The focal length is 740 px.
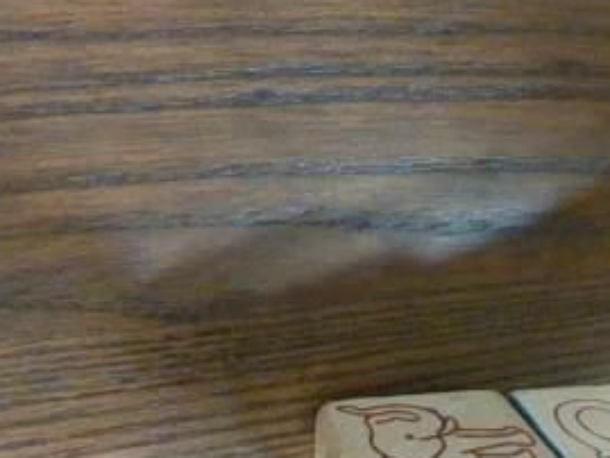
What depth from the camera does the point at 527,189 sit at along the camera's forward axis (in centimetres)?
11.7

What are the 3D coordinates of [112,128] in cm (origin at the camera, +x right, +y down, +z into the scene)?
(-2.3, -1.2, 9.1)

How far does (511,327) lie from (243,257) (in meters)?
0.049

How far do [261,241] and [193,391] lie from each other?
0.076 ft

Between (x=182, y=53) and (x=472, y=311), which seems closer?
(x=182, y=53)

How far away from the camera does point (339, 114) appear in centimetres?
10.2

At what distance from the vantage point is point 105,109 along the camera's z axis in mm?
90

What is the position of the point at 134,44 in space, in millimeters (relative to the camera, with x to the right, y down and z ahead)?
(-20, -22, 90)

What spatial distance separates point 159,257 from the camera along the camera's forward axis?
0.316ft

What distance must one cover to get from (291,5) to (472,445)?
0.207 ft

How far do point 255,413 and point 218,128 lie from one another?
4.2 centimetres

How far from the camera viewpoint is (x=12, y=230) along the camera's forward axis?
8.9 cm

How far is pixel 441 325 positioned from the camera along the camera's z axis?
117 mm

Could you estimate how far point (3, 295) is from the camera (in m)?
0.090

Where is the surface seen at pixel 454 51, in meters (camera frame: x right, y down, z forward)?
(0.021, -0.025, 0.106)

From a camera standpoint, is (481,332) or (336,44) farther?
(481,332)

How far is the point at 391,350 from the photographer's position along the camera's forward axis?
114mm

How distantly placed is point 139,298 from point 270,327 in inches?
0.77

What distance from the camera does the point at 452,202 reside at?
0.112m
